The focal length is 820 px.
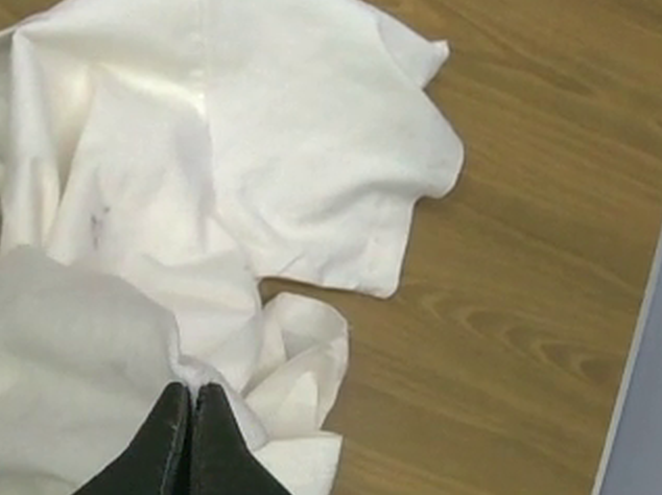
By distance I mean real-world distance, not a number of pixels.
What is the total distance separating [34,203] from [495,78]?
29.7 cm

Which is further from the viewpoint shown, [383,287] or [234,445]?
[383,287]

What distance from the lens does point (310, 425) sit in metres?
0.414

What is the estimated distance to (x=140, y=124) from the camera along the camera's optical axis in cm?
38.4

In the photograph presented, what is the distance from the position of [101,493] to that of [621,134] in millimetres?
502

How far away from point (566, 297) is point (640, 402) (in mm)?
91

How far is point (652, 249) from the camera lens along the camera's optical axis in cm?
53.2

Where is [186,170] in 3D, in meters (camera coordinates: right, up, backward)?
(-0.070, 0.037, -0.393)

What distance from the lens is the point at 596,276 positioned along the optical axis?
1.687ft

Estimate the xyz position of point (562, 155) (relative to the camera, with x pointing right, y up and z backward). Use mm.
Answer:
(138, 55, -521)

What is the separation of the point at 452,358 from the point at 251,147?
16.4 cm

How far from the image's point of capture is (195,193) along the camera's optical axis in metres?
0.393

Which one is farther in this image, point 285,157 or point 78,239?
point 285,157

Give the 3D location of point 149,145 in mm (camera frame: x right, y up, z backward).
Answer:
(-86, 48, -382)

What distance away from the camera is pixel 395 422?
45.1 centimetres

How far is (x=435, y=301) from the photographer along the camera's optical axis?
473 mm

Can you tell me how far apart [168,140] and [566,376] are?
27.1cm

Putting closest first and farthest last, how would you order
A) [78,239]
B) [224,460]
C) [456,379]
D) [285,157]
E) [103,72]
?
[224,460] → [78,239] → [103,72] → [285,157] → [456,379]

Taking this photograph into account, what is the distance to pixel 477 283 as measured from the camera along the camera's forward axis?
0.484m

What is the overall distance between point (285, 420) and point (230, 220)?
0.104 m

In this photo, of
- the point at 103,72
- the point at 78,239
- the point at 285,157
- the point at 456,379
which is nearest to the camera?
the point at 78,239

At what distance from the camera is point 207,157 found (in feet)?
1.349
